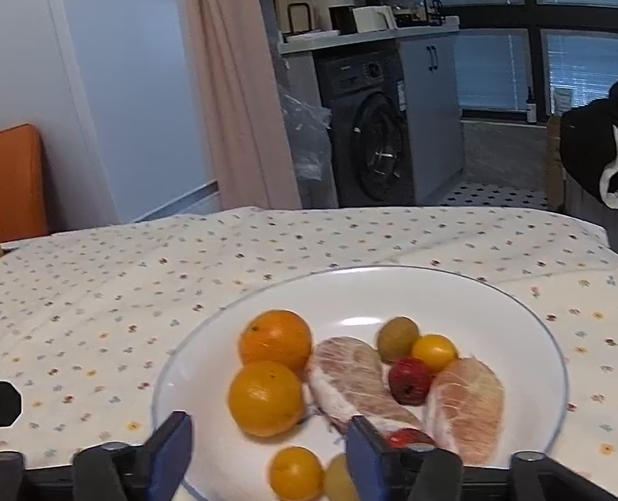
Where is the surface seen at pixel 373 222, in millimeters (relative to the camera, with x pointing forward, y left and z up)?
(505, -65, 29)

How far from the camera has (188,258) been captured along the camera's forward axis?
0.493 metres

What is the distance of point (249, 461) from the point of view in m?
0.231

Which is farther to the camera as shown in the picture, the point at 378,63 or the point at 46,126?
the point at 378,63

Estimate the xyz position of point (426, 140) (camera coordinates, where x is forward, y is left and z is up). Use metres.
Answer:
(2.304, -0.557, 0.530)

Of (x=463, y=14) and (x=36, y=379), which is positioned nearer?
(x=36, y=379)

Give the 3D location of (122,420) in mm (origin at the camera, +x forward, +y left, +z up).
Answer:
(278, 113, -102)

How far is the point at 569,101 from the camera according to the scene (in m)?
2.303

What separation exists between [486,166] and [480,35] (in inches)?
29.07

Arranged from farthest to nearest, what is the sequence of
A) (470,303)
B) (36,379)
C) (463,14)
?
(463,14), (36,379), (470,303)

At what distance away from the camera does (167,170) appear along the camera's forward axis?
3.947ft

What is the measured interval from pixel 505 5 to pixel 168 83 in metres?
2.024

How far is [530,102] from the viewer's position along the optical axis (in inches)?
95.82

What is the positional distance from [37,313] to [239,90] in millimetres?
996

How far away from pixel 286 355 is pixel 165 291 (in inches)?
7.88

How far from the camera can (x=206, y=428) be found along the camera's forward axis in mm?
243

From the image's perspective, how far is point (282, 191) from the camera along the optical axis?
1427mm

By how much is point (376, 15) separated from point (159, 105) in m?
1.158

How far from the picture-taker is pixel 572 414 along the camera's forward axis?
226 mm

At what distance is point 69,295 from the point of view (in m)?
0.448

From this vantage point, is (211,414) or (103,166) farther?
(103,166)

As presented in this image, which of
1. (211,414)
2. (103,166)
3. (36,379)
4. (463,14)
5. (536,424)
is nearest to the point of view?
(536,424)

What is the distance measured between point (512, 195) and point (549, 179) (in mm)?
268
